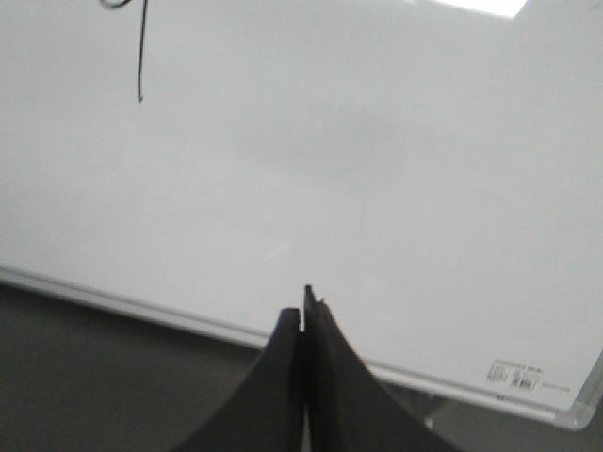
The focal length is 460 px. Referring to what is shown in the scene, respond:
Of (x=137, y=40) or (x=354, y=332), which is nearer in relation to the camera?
(x=137, y=40)

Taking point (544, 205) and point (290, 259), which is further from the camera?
point (290, 259)

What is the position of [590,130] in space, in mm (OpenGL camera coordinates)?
(217, 63, -349)

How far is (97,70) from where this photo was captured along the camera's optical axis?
15.43 inches

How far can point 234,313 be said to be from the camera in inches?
18.55

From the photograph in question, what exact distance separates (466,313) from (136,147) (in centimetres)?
33.6

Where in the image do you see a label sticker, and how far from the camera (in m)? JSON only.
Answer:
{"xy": [513, 374], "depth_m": 0.450}

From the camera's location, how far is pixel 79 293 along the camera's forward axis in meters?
0.48

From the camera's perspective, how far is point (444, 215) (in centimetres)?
39.5

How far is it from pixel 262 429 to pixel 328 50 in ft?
1.08

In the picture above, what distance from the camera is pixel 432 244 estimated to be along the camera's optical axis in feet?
1.34

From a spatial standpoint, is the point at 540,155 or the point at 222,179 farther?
the point at 222,179

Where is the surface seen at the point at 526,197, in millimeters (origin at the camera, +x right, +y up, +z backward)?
(184, 15, -378)

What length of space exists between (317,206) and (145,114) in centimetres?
16.9

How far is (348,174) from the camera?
394 mm

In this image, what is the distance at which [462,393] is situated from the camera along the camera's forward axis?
47.0 cm

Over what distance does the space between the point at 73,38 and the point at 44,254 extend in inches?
8.65

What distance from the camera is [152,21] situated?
0.37 metres
